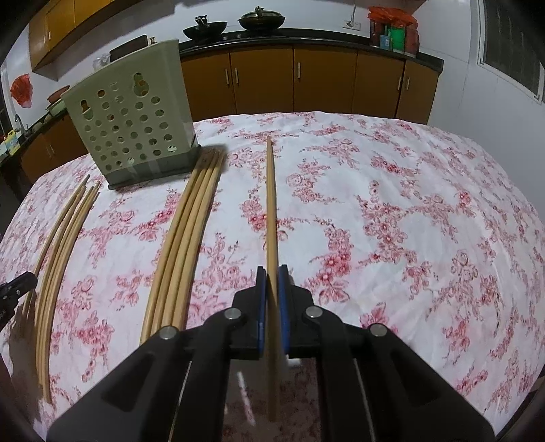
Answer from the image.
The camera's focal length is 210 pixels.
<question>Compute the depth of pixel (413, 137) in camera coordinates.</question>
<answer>27.8 cm</answer>
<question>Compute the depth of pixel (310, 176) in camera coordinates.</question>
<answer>20.3 cm</answer>
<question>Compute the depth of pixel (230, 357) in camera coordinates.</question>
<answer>6.2 cm</answer>
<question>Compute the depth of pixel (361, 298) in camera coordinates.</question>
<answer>12.0 cm</answer>
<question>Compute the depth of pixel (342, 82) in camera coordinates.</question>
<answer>110.0 cm</answer>
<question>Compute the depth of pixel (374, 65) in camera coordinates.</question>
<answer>98.0 cm</answer>
